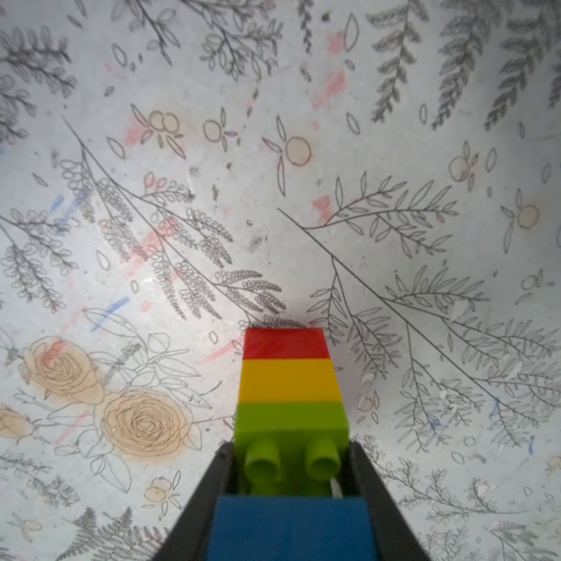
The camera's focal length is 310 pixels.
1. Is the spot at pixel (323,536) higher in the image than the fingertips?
No.
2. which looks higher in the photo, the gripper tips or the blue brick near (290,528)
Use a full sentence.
In the photo, the gripper tips appear higher than the blue brick near (290,528).
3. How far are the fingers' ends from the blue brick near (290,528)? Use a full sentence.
The gap between the jaw tips and the blue brick near (290,528) is about 32 millimeters.
